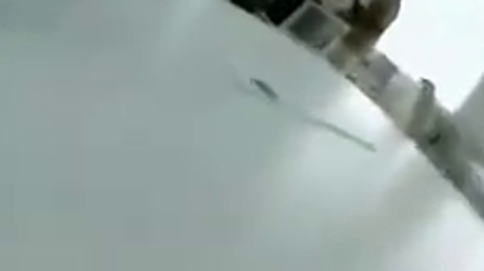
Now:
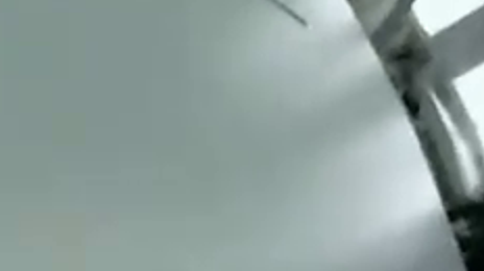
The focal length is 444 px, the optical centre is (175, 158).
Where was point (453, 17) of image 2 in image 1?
[470, 87]
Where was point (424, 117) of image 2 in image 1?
[470, 186]
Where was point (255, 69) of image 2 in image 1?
[368, 190]
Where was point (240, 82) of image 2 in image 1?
[366, 200]
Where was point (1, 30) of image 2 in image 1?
[270, 196]
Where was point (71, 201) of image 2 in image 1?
out of view
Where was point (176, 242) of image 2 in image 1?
out of view
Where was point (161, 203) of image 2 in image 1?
out of view
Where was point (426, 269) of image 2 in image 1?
out of view
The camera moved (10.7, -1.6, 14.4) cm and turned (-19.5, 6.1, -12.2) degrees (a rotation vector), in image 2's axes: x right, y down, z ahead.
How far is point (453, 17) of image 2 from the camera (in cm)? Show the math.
Match in image 1: (470, 87)
Lens distortion: too large to triangulate
Depth: about 383.3 cm
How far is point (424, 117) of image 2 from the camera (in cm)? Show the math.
Match in image 1: (470, 186)
Lens distortion: too large to triangulate
Depth: about 197.9 cm
